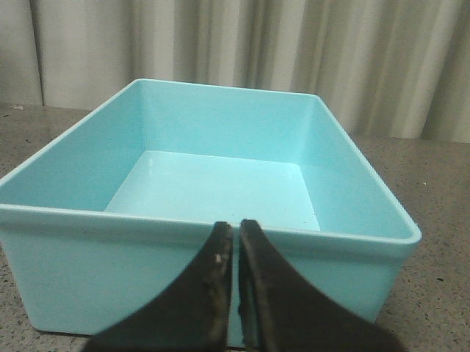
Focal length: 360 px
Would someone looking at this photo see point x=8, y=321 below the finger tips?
Yes.

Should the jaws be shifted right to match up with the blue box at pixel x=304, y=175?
Yes

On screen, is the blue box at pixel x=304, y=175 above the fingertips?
Yes.

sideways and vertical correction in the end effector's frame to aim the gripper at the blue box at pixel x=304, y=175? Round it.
It's 4 inches right and 4 inches down in the gripper's frame.

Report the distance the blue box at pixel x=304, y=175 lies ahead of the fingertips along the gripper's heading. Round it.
It's 13 inches.

